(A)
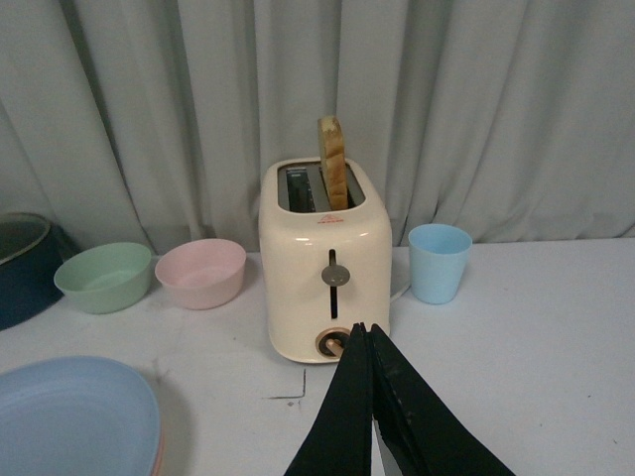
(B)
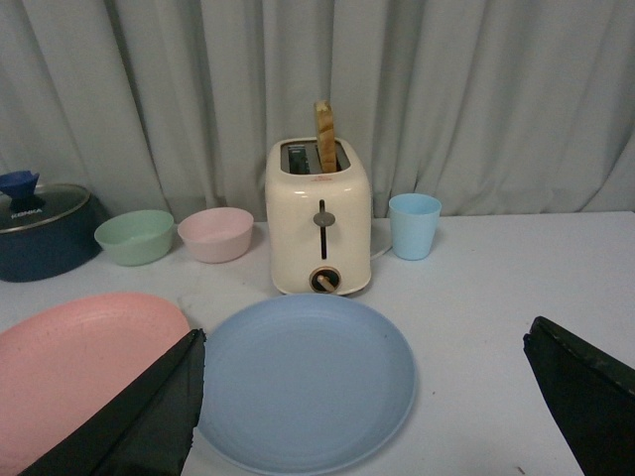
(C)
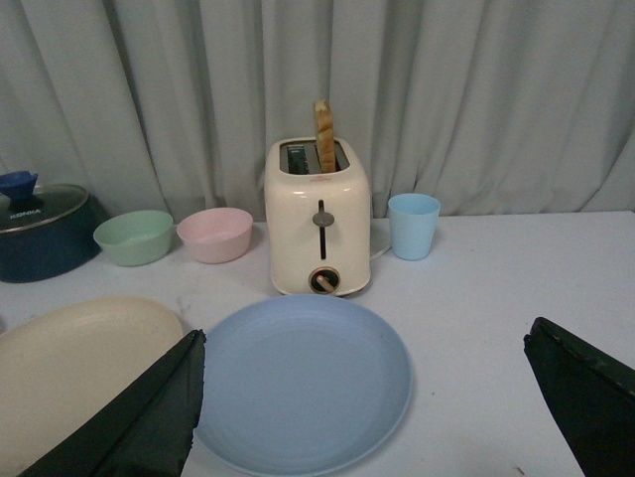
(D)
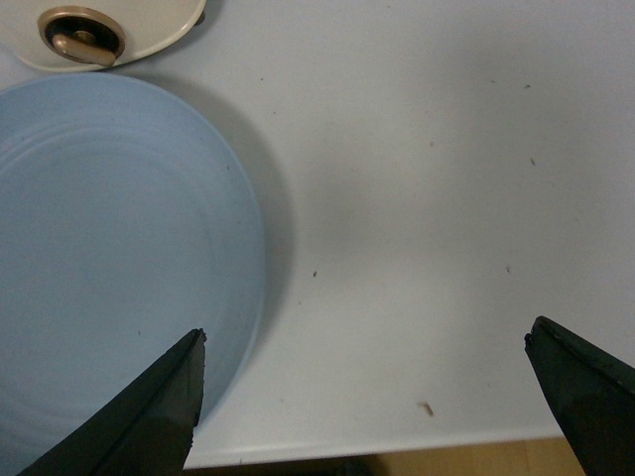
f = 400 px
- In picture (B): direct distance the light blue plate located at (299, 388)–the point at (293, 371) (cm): 2.4
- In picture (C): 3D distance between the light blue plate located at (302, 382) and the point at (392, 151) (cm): 40.3
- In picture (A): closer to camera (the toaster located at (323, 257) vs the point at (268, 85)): toaster located at (323, 257)
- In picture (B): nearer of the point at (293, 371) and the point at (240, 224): point at (293, 371)
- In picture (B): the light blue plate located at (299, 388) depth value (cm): 40.6
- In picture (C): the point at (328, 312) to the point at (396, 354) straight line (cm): 10.2
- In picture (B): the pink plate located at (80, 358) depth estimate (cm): 45.0
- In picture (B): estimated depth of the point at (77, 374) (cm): 43.0
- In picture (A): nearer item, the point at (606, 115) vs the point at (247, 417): point at (247, 417)
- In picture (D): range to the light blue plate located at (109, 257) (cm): 23.2
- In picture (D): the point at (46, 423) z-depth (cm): 21.9
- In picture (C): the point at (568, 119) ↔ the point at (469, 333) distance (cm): 40.0
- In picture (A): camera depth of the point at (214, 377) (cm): 41.8
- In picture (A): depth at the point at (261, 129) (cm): 49.7
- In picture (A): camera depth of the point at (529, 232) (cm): 62.4
